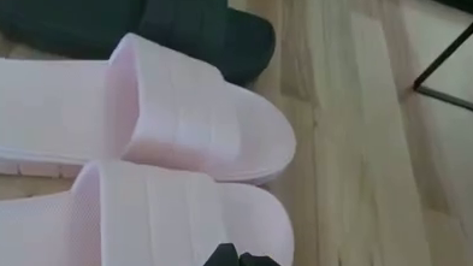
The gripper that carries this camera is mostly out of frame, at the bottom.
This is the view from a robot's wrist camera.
Robot, is the black slide at 65,12 under 8 inches from your finger tips? Answer: no
the move, not forward, that aims the claw at the pink slide at 0,116? Answer: For a straight-on approach to the pink slide at 0,116, shift the end effector 5.2 inches left and 0.6 inches up.
If the hand keeps moving straight where it points, how far until the fingertips are level with the pink slide at 0,116? Answer: The approach depth from the fingertips to the pink slide at 0,116 is about 5.6 inches.
